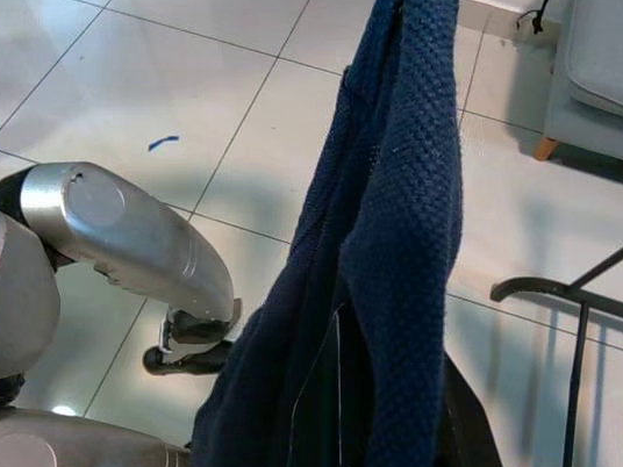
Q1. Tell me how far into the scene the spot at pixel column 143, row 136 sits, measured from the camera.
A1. Around 109.3 cm.

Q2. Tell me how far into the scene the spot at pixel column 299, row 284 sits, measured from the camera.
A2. Around 12.2 cm.

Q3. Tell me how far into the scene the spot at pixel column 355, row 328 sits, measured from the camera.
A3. Around 7.4 cm.

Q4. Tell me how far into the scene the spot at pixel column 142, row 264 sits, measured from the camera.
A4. Around 44.8 cm.

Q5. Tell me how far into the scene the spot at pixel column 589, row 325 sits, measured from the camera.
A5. Around 97.8 cm.

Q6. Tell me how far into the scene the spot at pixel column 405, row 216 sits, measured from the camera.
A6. Around 6.1 cm.

